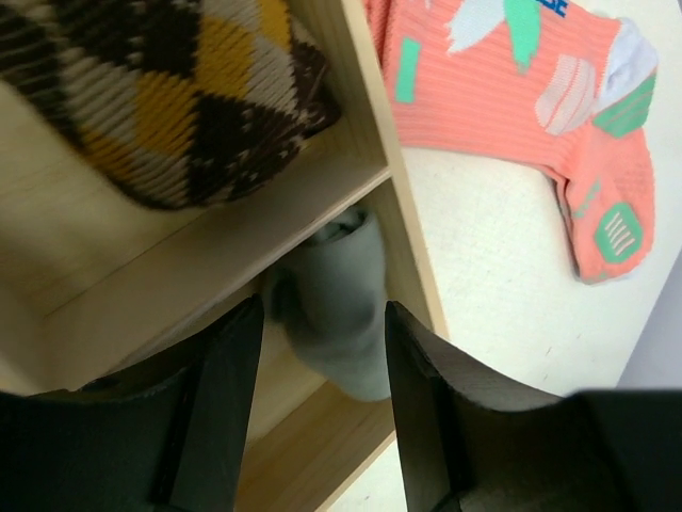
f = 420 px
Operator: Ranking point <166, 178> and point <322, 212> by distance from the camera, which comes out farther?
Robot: Point <322, 212> is more distant.
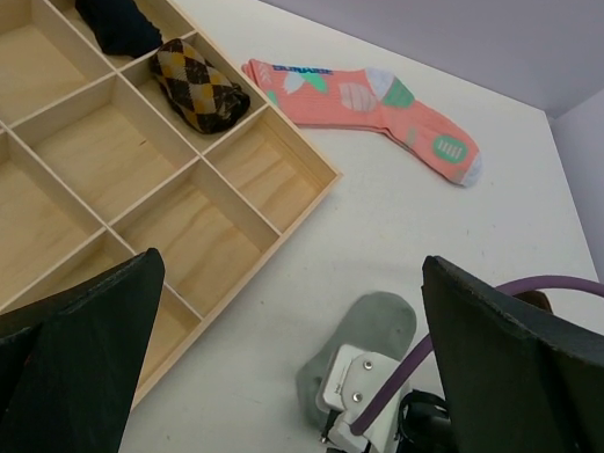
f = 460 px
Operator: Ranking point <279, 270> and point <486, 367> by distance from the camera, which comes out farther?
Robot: Point <279, 270> is more distant.
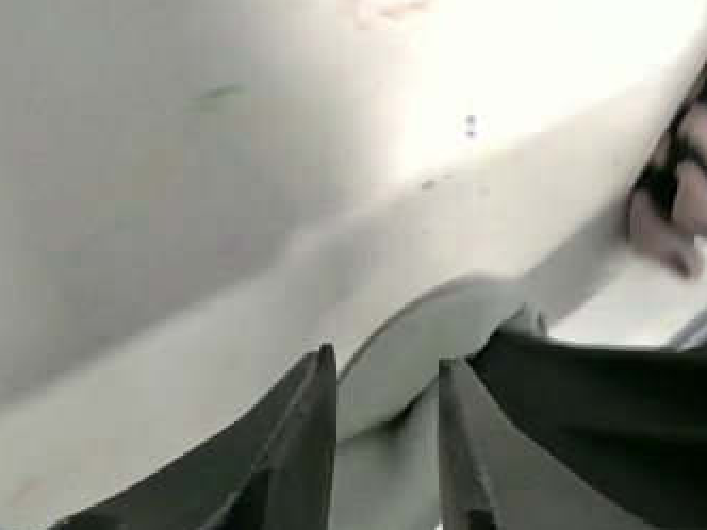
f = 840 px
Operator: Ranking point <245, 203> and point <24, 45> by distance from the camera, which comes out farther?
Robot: Point <245, 203> is more distant.
